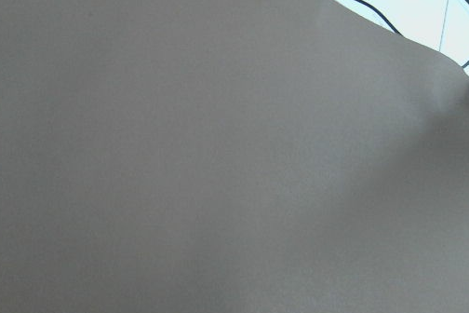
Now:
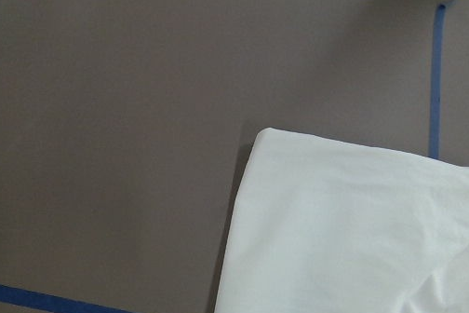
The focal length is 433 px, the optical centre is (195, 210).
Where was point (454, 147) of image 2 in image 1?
out of view
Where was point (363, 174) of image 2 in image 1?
out of view
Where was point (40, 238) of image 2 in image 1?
out of view
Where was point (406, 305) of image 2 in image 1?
out of view
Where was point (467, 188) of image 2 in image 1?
out of view
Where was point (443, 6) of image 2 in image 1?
out of view
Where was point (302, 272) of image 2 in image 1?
out of view
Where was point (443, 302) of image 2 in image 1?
out of view
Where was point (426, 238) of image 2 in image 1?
out of view
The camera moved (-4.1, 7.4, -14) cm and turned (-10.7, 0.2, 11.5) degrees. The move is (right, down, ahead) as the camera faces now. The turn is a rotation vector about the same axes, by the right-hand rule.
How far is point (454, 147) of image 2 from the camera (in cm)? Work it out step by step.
In image 1: out of view, so can't triangulate
Depth ≈ 37.8 cm
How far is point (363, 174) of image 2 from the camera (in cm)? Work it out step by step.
In image 1: out of view, so can't triangulate
Depth ≈ 35.1 cm
